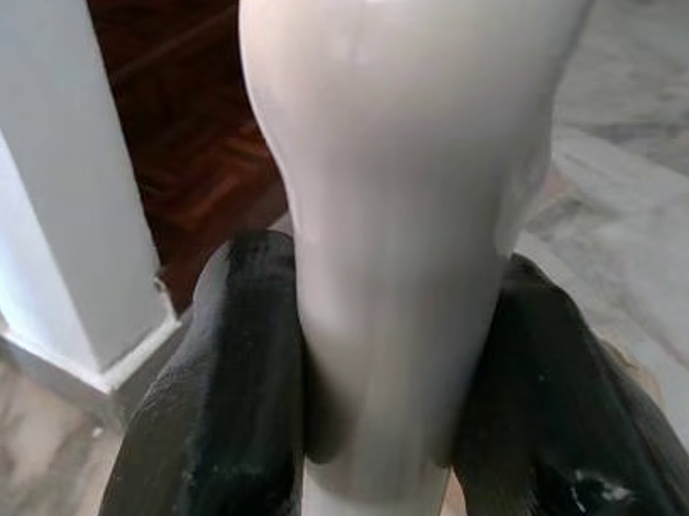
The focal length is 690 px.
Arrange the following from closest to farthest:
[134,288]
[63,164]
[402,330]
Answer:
[402,330] < [63,164] < [134,288]

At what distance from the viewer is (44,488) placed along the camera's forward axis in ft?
3.180

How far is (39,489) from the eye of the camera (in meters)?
0.968

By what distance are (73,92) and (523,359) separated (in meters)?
0.800

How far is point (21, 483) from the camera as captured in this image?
0.978 meters

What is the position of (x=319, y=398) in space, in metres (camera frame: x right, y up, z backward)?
(-0.003, -0.015, -0.077)

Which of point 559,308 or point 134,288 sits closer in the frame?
point 559,308

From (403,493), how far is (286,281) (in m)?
0.034

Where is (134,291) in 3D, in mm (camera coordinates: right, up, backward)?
(-297, -47, -972)

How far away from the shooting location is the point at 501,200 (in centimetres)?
6.2

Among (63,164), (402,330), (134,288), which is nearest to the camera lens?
(402,330)

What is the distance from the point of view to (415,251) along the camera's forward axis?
0.062m

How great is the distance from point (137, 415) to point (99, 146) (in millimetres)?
826

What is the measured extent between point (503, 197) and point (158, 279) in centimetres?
99.0

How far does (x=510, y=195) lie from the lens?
62mm

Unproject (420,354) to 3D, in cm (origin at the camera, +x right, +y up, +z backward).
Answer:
(0.8, -1.0, -7.0)

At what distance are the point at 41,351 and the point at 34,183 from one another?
36.2cm

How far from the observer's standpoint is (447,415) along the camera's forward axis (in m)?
0.079

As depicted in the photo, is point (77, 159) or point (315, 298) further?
point (77, 159)

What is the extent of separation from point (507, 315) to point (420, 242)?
0.017m

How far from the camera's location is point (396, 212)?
6.0 centimetres

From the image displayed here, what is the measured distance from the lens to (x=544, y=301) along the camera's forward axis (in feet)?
0.237

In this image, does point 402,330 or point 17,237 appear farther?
point 17,237
